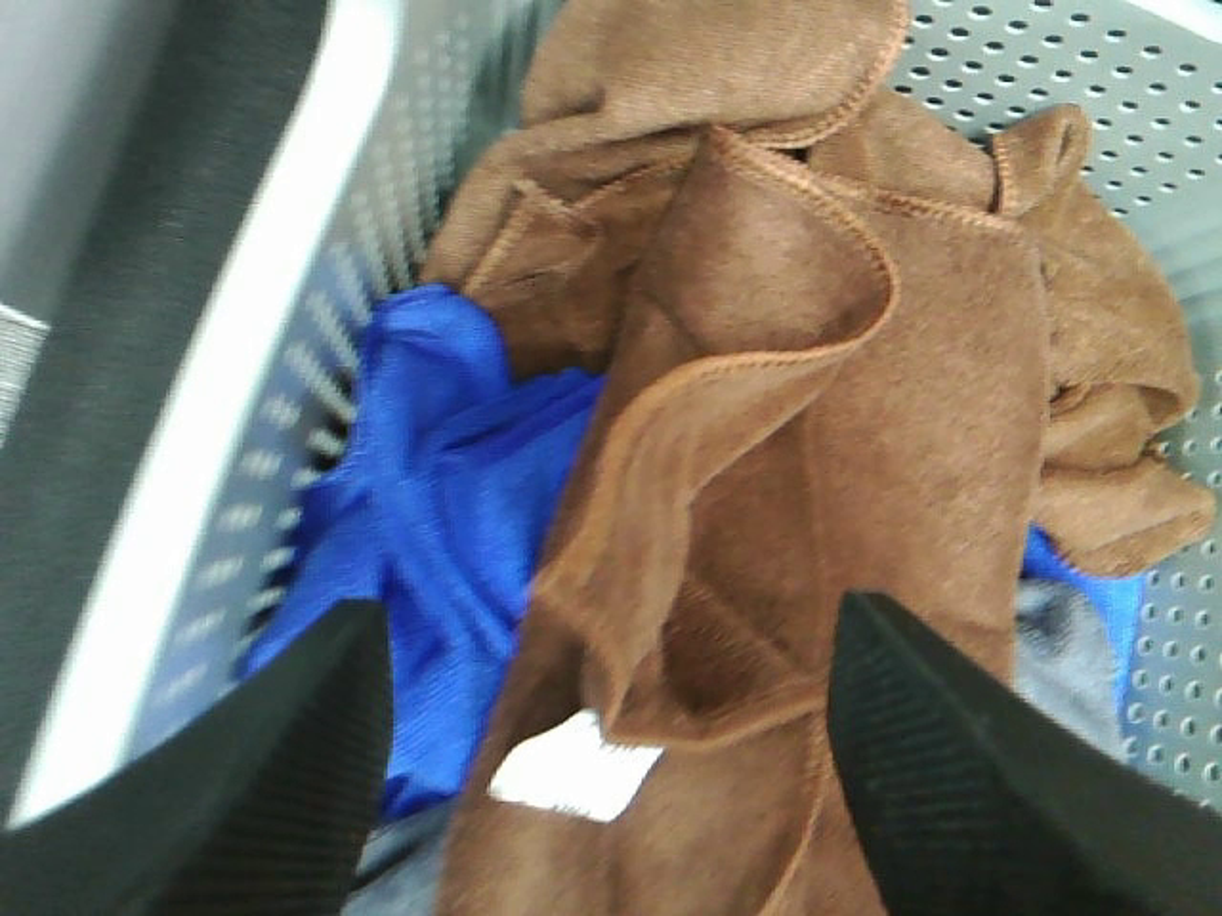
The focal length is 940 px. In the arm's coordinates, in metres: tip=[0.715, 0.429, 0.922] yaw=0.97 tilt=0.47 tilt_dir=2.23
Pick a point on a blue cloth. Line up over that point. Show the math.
Blue cloth: at (440, 516)
Spot straight below the gripper: (574, 630)
Gap right in the image ≈ -0.021 m
Gap up in the image ≈ 0.017 m
Image right, in the arm's axes = (cos(yaw), sin(yaw)) = (cos(0.97), sin(0.97)) = (0.565, 0.825)
Image up, in the arm's axes = (-sin(yaw), cos(yaw)) = (-0.825, 0.565)
Move = gap right · image right + gap up · image up = -0.021 · (0.565, 0.825) + 0.017 · (-0.825, 0.565) = (-0.026, -0.008) m
Goal = tip + move = (0.715, 0.429) + (-0.026, -0.008) = (0.689, 0.421) m
Distance to move = √((-0.026)² + (-0.008)²) = 0.027 m
Lined up before the move (within 0.02 m)? 0.027 ≥ 0.02, so no
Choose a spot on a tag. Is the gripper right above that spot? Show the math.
Tag: at (573, 775)
Spot straight below the gripper: (574, 630)
Gap right in the image ≈ 0.008 m
Gap up in the image ≈ -0.036 m
Image right, in the arm's axes = (cos(yaw), sin(yaw)) = (cos(0.97), sin(0.97)) = (0.565, 0.825)
Image up, in the arm's axes = (-sin(yaw), cos(yaw)) = (-0.825, 0.565)
Move = gap right · image right + gap up · image up = 0.008 · (0.565, 0.825) + (-0.036) · (-0.825, 0.565) = (0.034, -0.014) m
Goal = tip + move = (0.715, 0.429) + (0.034, -0.014) = (0.749, 0.415) m
Distance to move = √(0.034² + (-0.014)²) = 0.037 m
Lined up (within 0.02 m)? 0.037 ≥ 0.02, so no
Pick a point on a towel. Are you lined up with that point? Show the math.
Towel: at (802, 437)
Spot straight below the gripper: (574, 630)
Gap right in the image ≈ 0.076 m
Gap up in the image ≈ 0.038 m
Image right, in the arm's axes = (cos(yaw), sin(yaw)) = (cos(0.97), sin(0.97)) = (0.565, 0.825)
Image up, in the arm's axes = (-sin(yaw), cos(yaw)) = (-0.825, 0.565)
Move = gap right · image right + gap up · image up = 0.076 · (0.565, 0.825) + 0.038 · (-0.825, 0.565) = (0.012, 0.084) m
Goal = tip + move = (0.715, 0.429) + (0.012, 0.084) = (0.727, 0.513) m
Distance to move = √(0.012² + 0.084²) = 0.085 m
Lined up (within 0.02 m)? 0.085 ≥ 0.02, so no
